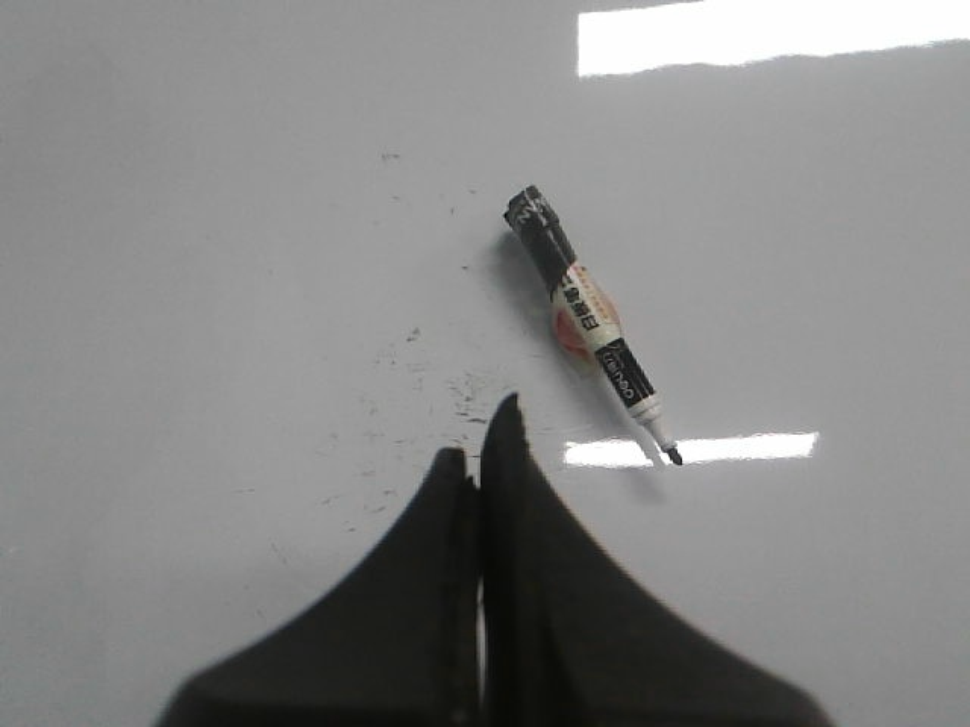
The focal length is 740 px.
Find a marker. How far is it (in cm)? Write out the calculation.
Pixel: (584, 314)
Endpoints: (509, 200), (672, 461)
Apparent size = √((672 - 509)² + (461 - 200)²) = 308 px
True size ≈ 13.7 cm
Distance from the camera = focal length × true size / apparent size = 740 × 13.7 / 308 = 32.9 cm
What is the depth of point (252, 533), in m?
0.333
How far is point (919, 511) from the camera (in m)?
0.325
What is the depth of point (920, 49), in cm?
37.2
